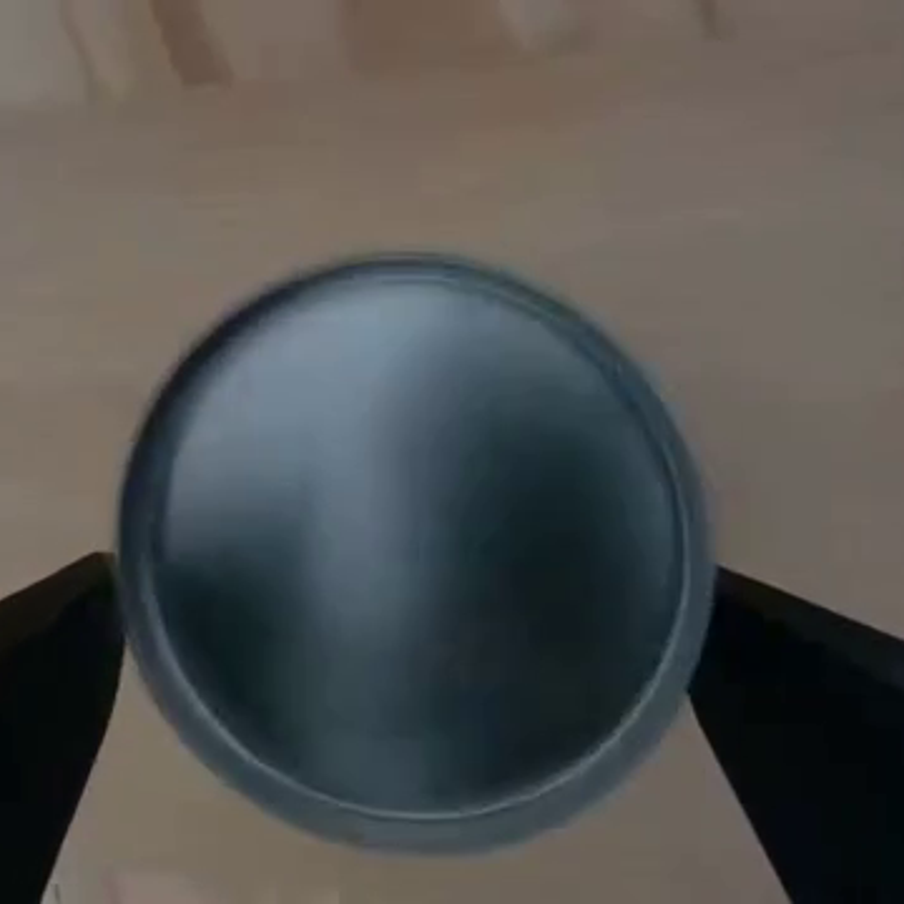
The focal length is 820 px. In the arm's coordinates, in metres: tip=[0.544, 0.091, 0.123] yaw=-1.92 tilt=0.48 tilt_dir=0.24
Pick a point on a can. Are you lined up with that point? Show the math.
Can: at (415, 538)
Where the gripper would land: (420, 601)
Offset right in the image ≈ 0.003 m
Offset up in the image ≈ 0.010 m
Image right, in the arm's axes = (cos(yaw), sin(yaw)) = (cos(-1.92), sin(-1.92)) = (-0.342, -0.940)
Image up, in the arm's axes = (-sin(yaw), cos(yaw)) = (0.940, -0.342)
Move = offset right × image right + offset up × image up = 0.003 × (-0.342, -0.940) + 0.010 × (0.940, -0.342) = (0.008, -0.006) m
New position = tip + move = (0.544, 0.091) + (0.008, -0.006) = (0.552, 0.085) m
Length of the move = √(0.008² + (-0.006)²) = 0.010 m
Lined up (within 0.02 m)? 0.010 < 0.02, so yes
